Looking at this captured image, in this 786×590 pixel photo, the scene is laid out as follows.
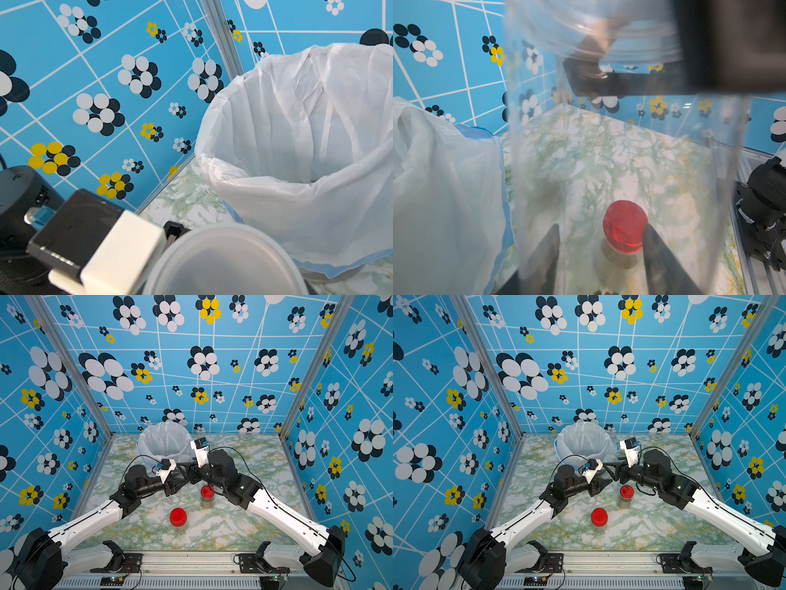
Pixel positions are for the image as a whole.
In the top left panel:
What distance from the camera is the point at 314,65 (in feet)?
1.046

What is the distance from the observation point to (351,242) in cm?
20.5

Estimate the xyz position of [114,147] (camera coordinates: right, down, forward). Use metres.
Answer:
(-0.217, 0.002, 0.653)

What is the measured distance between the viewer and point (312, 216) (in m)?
0.189

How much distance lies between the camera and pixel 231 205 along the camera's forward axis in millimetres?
237

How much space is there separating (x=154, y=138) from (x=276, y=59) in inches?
18.04

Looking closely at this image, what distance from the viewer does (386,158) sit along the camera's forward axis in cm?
17.1

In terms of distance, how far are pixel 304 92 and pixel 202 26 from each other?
0.471m

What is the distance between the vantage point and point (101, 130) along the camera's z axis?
0.624m

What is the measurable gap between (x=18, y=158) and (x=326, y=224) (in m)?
0.609

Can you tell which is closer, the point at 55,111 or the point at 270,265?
the point at 270,265

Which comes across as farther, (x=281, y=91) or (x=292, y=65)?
(x=281, y=91)

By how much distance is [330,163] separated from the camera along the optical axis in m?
0.399

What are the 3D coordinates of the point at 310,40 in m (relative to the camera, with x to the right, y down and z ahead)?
(0.279, -0.241, 0.553)

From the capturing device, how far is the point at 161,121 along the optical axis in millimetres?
713

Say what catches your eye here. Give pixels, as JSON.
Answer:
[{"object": "white plastic bag", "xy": [323, 173]}]

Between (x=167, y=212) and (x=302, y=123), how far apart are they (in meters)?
0.395

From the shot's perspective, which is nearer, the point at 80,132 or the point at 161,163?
the point at 80,132
